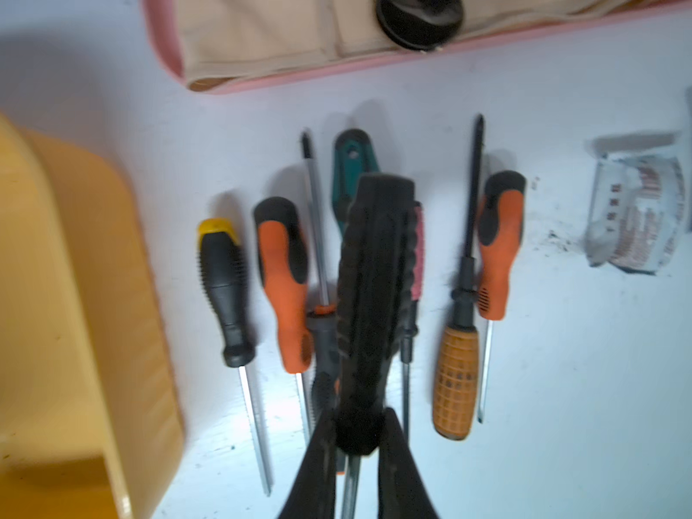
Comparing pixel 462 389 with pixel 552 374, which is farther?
pixel 552 374

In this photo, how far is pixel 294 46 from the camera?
16.1cm

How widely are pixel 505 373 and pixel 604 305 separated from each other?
3.09 inches

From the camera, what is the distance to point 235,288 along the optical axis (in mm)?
174

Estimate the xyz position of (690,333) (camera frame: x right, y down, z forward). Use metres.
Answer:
(0.237, 0.048, 0.196)

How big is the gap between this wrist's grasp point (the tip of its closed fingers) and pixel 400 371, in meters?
0.112

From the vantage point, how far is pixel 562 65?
0.569 feet

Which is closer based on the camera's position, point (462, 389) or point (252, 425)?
point (462, 389)

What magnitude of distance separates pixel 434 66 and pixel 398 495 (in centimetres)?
19.7

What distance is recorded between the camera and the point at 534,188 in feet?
0.603

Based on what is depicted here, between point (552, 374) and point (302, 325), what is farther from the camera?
point (552, 374)

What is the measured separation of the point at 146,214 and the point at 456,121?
20.2 cm

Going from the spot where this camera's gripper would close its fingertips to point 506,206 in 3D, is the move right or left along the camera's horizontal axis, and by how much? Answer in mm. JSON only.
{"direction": "right", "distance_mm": 88}

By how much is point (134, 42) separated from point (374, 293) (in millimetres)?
211

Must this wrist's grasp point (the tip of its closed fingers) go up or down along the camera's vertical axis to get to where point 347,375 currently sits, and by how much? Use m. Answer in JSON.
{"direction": "up", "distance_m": 0.021}

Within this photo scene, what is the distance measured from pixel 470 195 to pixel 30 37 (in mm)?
278

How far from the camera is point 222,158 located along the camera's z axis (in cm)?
18.2

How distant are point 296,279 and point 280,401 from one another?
9.0cm

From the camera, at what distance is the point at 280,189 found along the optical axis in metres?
0.184

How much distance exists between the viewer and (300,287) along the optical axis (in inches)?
6.74

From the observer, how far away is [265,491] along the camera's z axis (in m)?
0.210

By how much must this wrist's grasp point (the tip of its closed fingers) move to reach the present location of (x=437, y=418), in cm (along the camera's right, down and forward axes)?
(5.6, 4.4, 8.8)

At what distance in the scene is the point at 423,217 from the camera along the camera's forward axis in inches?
7.36

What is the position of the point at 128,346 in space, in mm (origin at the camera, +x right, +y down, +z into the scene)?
(-117, 43, 159)

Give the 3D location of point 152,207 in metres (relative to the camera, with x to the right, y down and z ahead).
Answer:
(-0.122, -0.031, 0.186)
